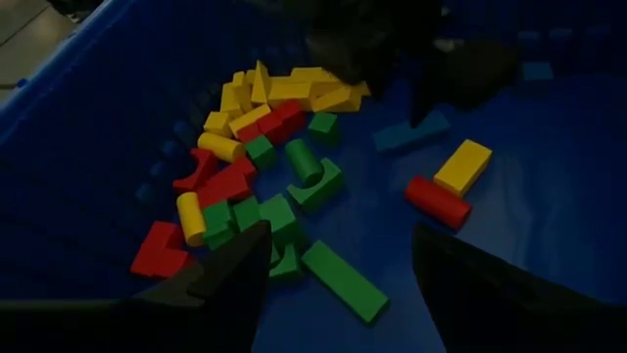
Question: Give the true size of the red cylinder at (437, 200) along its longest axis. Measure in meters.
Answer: Approximately 0.066 m.

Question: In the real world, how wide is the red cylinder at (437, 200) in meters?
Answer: Approximately 0.031 m.

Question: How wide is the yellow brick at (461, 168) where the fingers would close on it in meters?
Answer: Approximately 0.034 m.

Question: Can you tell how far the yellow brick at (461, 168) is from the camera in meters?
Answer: Approximately 0.328 m.

